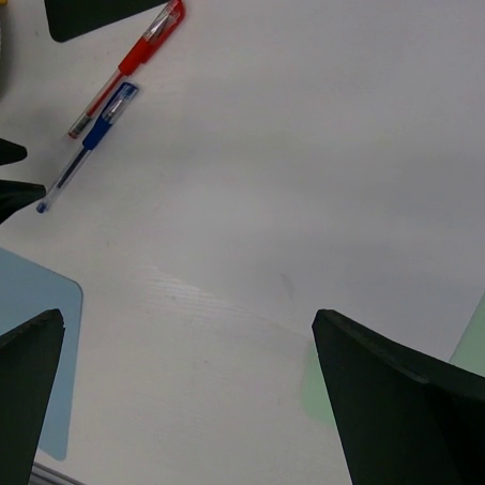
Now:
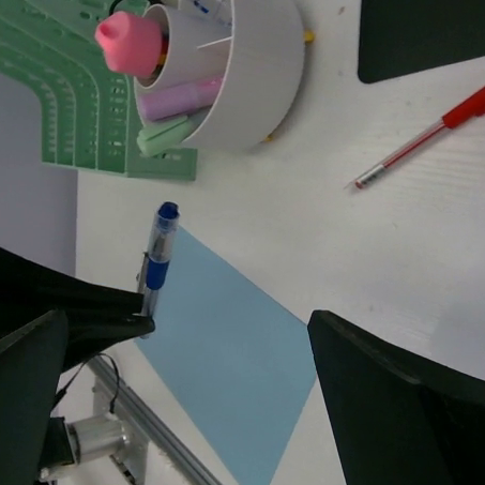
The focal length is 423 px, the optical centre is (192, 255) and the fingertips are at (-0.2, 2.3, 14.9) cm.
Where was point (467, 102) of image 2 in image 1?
[131, 52]
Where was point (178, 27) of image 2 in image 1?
out of view
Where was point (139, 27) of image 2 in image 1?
out of view
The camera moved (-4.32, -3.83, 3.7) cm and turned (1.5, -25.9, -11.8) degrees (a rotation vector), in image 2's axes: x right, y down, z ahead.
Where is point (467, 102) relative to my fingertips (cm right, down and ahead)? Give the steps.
Same point in image 1: (131, 52)
Lens distortion: small
Without the rotation = (131, 52) rotated by (-1.5, 25.9, 11.8) degrees = (370, 66)
Parallax in x = 370 − 467 = -97 px
Pixels from centre = 370 − 192 = 178 px
Depth = (focal length × move right − pixels from centre × move ahead) / parallax = (423 × (-4.32) − 178 × 3.7) / (-97) = (-1827.36 − 658.6) / (-97) = -2485.96 / (-97) = 25.6 cm
Right of the camera ≈ 16.9 cm
Down from the camera ≈ -9.5 cm
From the fingertips = (right, down, depth) − fingertips = (16.9, -9.5, 25.6) − (-0.2, 2.3, 14.9) = (17.1, -11.8, 10.7) cm
Between the fingers? no
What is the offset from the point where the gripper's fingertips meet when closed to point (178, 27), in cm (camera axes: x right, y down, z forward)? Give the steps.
Same point in image 1: out of view, so can't triangulate
Depth by eye ≈ 31.2 cm
Right of the camera ≈ -1.1 cm
Down from the camera ≈ -17.0 cm
From the fingertips = (right, down, depth) − fingertips = (-1.1, -17.0, 31.2) − (-0.2, 2.3, 14.9) = (-0.9, -19.3, 16.3) cm
Between the fingers? no
